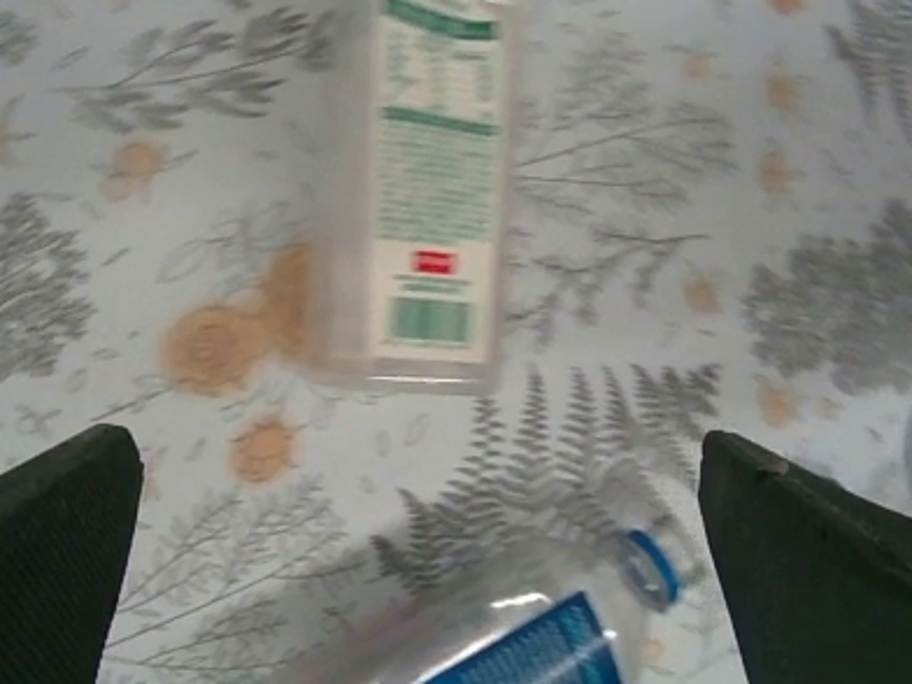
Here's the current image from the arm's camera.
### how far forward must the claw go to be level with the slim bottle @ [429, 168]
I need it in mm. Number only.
128

